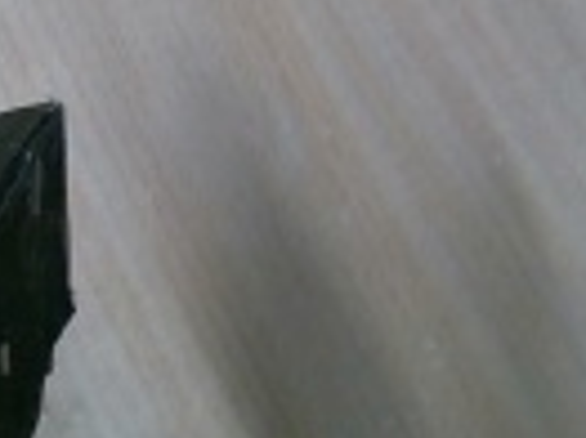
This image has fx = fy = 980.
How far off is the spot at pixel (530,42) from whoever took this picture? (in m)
I'd estimate 0.132 metres.

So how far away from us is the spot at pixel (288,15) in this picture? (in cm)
It's 13.3 centimetres away.

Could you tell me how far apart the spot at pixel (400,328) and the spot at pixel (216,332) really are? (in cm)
That's roughly 2.4 centimetres.

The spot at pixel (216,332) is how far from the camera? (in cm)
Looks like 13.3 centimetres.

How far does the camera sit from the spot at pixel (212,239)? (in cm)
Looks like 13.3 centimetres.

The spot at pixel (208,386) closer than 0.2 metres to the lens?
yep

